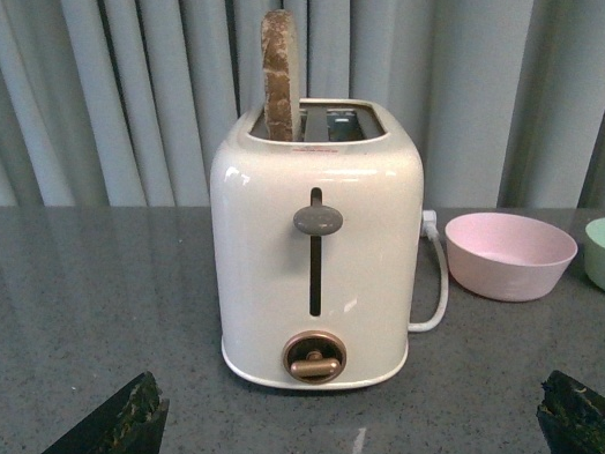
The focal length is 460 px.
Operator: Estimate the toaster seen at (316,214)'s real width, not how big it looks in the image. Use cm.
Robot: About 11.8 cm, judging by the image.
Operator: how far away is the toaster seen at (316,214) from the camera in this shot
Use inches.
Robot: About 8.7 in.
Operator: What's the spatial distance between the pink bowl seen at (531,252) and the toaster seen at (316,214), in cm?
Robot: Roughly 33.7 cm in a straight line.
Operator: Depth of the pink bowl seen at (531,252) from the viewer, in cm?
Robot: Estimated at 46.8 cm.
